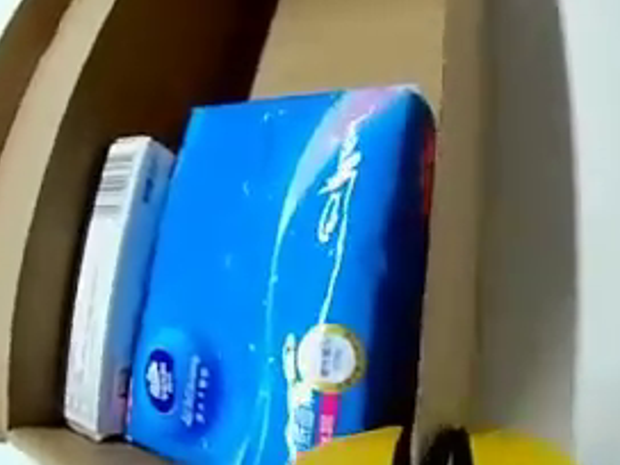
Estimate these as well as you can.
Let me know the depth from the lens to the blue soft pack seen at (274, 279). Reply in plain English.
14.7 cm.
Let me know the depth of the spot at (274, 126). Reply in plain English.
16.6 cm.
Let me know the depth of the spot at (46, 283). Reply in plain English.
17.4 cm.
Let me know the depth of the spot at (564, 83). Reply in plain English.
18.9 cm.
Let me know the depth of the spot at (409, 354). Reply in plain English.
14.2 cm.
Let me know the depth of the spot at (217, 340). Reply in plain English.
15.0 cm.
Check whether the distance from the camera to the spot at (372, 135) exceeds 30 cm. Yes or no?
no
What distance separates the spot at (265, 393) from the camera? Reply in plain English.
About 13.8 cm.
